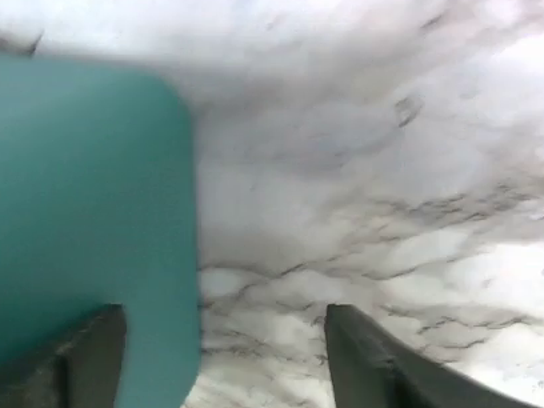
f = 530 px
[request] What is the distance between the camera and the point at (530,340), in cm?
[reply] roughly 17.9 cm
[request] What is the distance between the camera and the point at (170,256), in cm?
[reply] roughly 18.3 cm
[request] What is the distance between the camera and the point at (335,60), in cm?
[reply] roughly 16.0 cm
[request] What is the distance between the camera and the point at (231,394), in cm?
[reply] roughly 24.2 cm
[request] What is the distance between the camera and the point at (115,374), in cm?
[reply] roughly 13.7 cm
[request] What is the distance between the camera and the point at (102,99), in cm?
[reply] roughly 15.0 cm
